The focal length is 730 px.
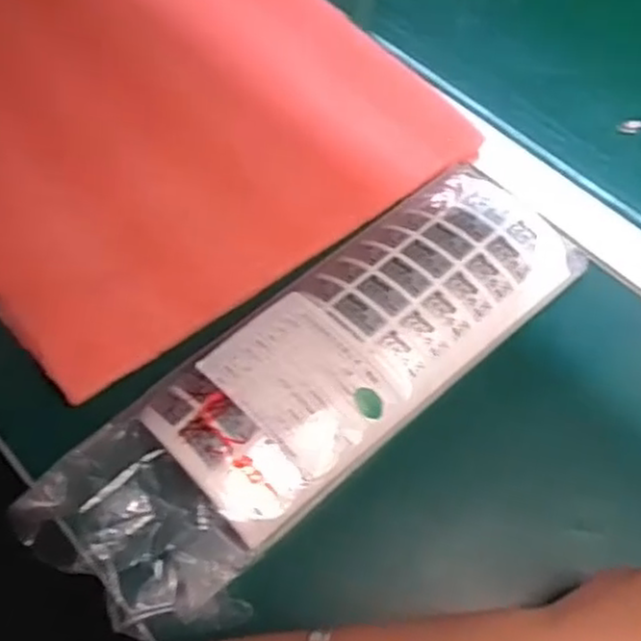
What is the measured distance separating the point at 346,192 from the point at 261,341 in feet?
0.523

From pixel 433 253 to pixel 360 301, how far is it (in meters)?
0.056

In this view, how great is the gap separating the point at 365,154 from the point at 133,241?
0.176 m

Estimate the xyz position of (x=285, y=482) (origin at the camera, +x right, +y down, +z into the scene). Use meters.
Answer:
(-0.018, 0.084, 0.375)

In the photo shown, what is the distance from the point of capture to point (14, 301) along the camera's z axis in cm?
43.8

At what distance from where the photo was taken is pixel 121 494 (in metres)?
0.360

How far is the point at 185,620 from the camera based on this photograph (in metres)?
0.356

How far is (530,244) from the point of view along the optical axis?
0.449 m

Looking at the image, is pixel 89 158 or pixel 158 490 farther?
pixel 89 158

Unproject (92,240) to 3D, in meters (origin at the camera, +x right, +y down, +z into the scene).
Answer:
(-0.149, -0.053, 0.475)

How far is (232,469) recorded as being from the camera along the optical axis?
37.3 cm

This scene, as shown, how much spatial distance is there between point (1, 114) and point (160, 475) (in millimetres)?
292

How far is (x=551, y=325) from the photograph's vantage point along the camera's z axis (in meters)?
0.438

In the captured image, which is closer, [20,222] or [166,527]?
[166,527]

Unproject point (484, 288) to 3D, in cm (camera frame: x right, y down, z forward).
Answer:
(9.8, -1.9, 43.4)

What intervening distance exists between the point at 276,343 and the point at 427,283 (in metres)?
0.096

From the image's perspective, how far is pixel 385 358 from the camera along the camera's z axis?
40.6cm

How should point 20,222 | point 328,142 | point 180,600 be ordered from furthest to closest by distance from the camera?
point 328,142 → point 20,222 → point 180,600

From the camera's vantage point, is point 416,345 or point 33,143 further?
point 33,143

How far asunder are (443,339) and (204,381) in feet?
0.452

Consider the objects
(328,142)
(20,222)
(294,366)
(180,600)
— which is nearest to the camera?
(180,600)

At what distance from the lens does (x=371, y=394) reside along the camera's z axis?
15.66 inches

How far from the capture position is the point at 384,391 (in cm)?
39.9
